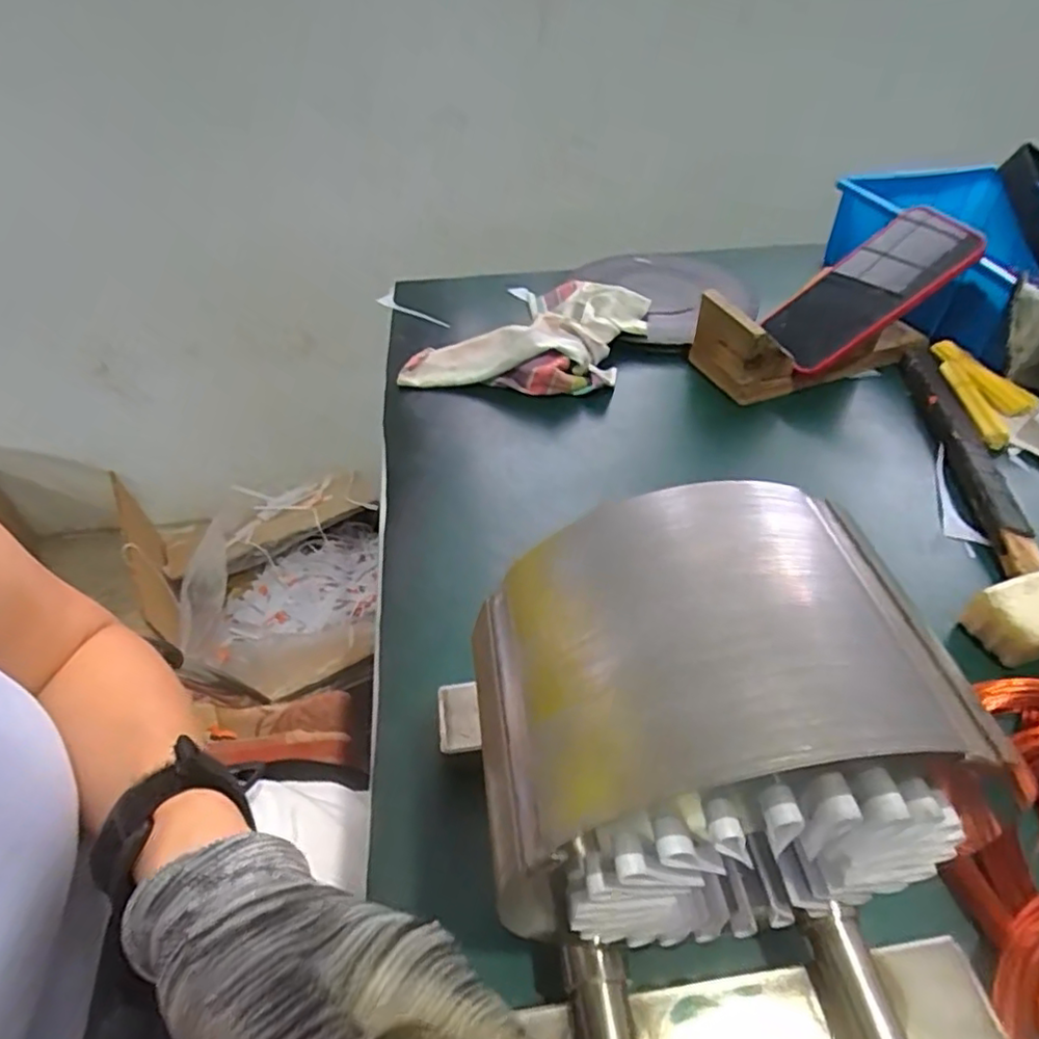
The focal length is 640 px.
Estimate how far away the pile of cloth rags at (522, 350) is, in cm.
60.5
